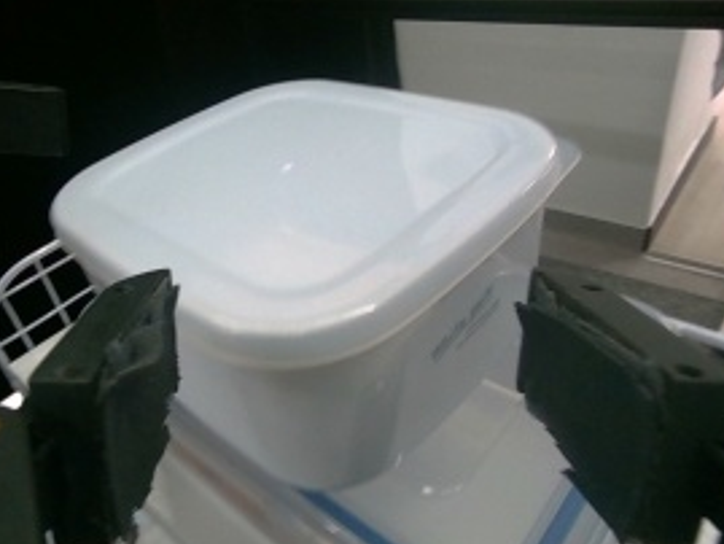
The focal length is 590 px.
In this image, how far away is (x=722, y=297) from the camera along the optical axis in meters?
1.512

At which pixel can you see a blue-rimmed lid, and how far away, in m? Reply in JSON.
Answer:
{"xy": [445, 521], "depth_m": 0.147}

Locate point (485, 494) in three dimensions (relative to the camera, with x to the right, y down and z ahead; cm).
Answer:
(3.1, 5.7, 15.4)

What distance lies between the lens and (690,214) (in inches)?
70.46

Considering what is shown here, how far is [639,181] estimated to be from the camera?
5.237 feet

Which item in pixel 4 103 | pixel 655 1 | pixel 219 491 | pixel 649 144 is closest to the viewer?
pixel 4 103

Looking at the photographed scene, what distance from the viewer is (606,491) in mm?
85

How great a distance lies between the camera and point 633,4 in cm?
85.6

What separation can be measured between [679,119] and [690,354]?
1.709 meters

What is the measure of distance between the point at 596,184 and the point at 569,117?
0.206m

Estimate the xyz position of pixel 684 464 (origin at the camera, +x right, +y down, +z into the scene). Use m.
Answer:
(0.039, 0.024, 0.076)

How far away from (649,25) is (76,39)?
952 millimetres

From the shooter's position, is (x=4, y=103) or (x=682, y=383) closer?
(x=682, y=383)

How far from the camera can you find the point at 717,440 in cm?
7.5

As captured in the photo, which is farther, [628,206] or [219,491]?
[628,206]

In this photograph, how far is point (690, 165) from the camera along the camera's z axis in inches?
76.07

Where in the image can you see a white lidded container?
(310, 238)

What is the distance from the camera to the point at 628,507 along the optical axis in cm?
8.0

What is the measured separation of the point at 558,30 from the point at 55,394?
5.255 ft
